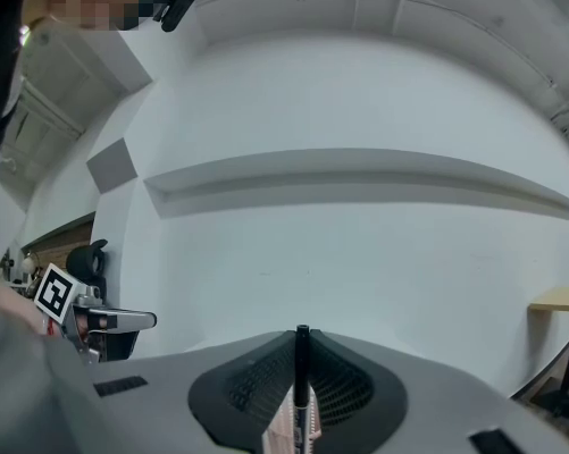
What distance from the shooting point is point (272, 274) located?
671 mm

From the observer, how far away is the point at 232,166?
2.382ft

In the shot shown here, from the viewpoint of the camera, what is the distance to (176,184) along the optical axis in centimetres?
82.7

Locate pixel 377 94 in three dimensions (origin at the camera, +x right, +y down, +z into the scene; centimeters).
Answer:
(43.7, -68.1, 68.1)

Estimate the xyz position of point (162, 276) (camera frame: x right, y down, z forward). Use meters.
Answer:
(-0.609, 0.228, 0.753)

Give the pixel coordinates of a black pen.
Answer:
(301, 402)

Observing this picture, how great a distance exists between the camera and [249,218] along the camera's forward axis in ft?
2.49

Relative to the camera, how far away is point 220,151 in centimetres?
69.0

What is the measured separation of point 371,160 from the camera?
65.8 centimetres

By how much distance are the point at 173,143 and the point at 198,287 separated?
2.328ft

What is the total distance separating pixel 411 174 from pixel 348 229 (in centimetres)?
46.0

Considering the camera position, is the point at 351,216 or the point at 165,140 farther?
the point at 165,140

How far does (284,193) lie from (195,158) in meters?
0.42

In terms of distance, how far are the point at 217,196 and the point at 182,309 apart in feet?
1.81

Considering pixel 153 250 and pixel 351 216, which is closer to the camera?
pixel 351 216

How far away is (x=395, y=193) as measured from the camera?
0.69m

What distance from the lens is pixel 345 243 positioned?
2.167 feet

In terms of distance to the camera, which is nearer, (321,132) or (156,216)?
(321,132)
